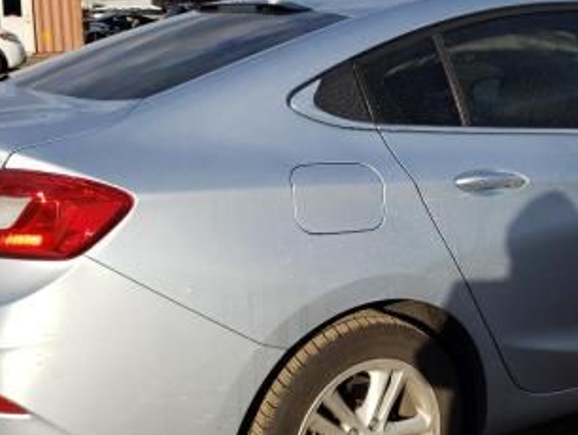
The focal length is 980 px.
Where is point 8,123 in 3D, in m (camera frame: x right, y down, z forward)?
(-0.70, -0.23, 2.57)

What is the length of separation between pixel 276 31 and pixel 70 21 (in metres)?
29.2

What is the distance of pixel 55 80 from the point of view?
320 centimetres

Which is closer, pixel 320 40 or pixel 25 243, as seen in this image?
pixel 25 243

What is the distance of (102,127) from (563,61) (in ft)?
4.99

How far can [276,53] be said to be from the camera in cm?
272

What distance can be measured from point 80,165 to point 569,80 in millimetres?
1622

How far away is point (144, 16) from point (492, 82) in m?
30.1

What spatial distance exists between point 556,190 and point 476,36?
0.53 metres

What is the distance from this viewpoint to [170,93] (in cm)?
260

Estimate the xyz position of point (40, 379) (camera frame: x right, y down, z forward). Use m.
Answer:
(-0.56, 0.37, 2.26)

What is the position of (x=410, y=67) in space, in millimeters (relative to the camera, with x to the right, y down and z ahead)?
(352, -432, 2814)

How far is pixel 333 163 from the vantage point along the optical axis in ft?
8.33

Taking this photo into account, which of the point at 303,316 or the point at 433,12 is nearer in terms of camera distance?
the point at 303,316

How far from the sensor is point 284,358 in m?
2.48

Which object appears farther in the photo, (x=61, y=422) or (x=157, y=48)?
(x=157, y=48)

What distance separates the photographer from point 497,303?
2785 mm

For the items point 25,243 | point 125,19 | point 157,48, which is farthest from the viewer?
point 125,19

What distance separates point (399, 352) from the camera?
8.66 feet

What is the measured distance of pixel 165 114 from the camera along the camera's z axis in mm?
2512

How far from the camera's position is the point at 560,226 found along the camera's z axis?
2.85 meters

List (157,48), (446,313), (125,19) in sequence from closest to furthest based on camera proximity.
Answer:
(446,313), (157,48), (125,19)

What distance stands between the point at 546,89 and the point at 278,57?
91cm
